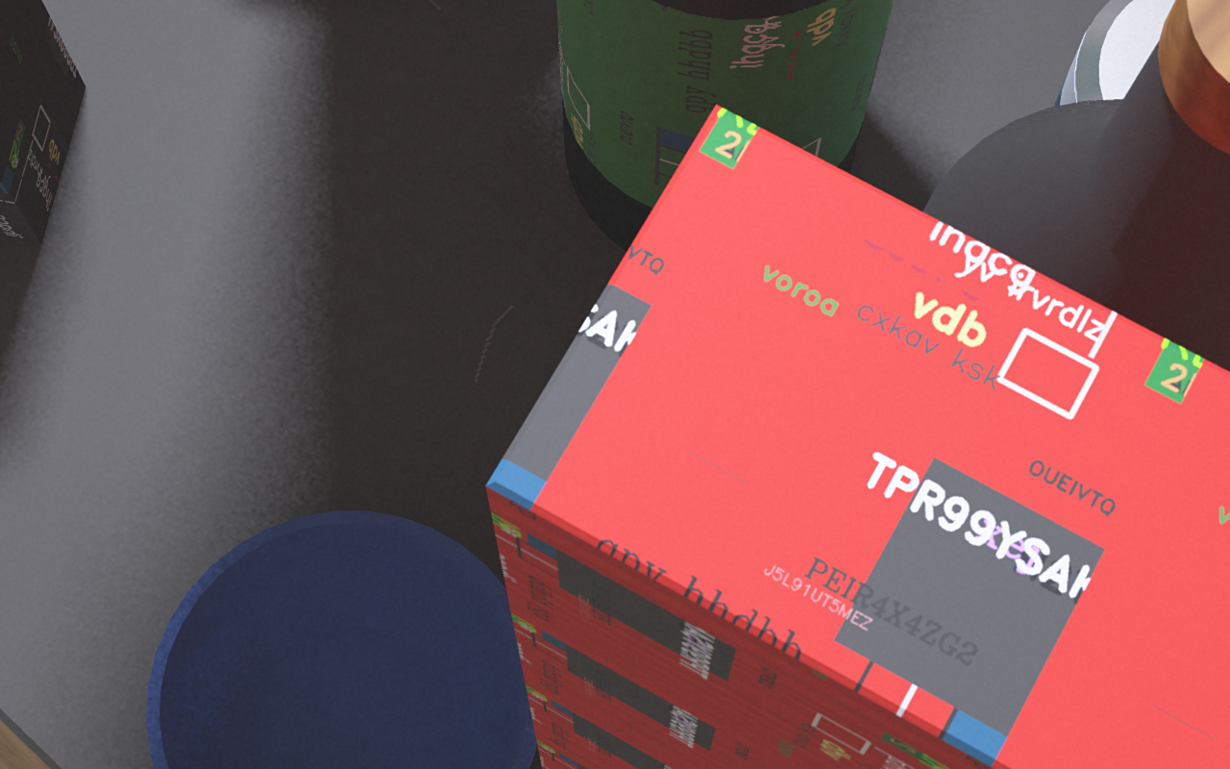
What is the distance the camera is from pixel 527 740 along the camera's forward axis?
0.546 meters

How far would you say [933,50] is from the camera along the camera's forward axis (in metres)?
0.635

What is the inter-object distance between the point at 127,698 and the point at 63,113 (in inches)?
5.97

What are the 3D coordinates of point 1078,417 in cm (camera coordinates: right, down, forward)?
(5.1, 0.4, 26.4)

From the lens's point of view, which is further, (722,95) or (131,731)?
(131,731)

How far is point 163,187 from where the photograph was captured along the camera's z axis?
2.043ft

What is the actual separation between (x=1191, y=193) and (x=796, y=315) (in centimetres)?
9.3

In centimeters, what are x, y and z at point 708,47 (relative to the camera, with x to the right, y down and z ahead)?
(1.9, -6.8, 48.5)

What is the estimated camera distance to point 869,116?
0.629 metres

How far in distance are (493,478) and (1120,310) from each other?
0.144 m

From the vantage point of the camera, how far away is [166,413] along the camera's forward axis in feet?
1.984

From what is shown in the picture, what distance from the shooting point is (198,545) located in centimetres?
59.5

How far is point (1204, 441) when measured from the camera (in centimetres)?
26.3

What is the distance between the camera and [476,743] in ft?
1.877

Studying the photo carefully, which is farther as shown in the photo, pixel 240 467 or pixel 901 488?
pixel 240 467

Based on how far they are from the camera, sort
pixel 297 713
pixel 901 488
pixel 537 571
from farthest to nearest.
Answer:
pixel 297 713
pixel 537 571
pixel 901 488

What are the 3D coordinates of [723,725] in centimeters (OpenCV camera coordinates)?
(1.4, 4.5, 31.8)

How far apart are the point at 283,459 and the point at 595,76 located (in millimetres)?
138

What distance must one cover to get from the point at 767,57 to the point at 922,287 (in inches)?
9.01

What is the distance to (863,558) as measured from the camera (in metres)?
0.259

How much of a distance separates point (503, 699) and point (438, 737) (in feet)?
0.068

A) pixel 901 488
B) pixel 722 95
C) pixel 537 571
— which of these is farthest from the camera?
pixel 722 95

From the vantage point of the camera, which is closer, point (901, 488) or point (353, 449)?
point (901, 488)
